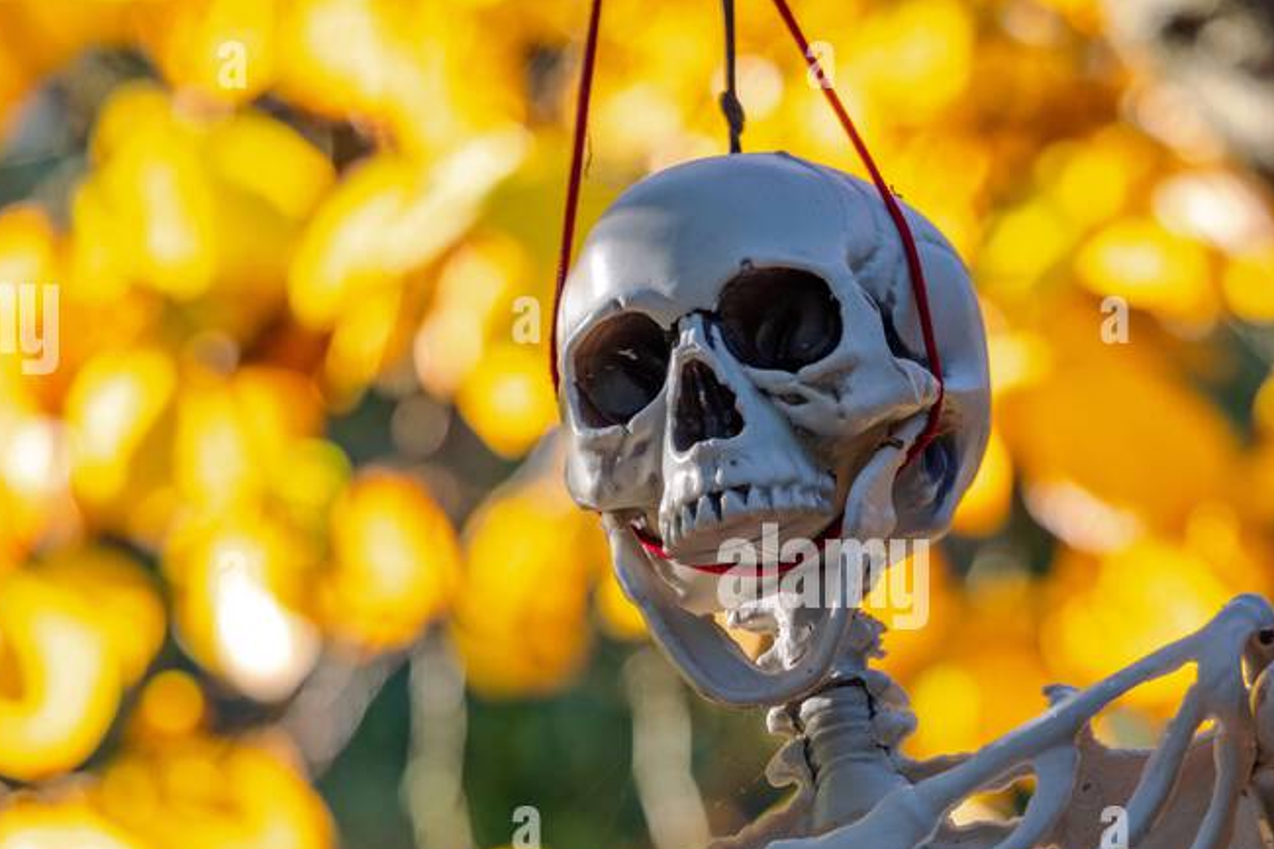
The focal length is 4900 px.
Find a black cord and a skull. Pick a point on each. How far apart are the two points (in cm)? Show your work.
Black cord: pixel (728, 4), depth ≈ 132.1 cm
Skull: pixel (763, 402), depth ≈ 123.8 cm
Offset across the image ≈ 11.2 cm
Depth offset = 132.1 - 123.8 = 8.3 cm
Straight-line distance = √(offset across the image² + depth offset²) = √(11.2² + 8.3²) = 13.9 cm
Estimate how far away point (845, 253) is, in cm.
125.4
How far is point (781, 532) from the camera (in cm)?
124.2
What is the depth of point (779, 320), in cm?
126.5
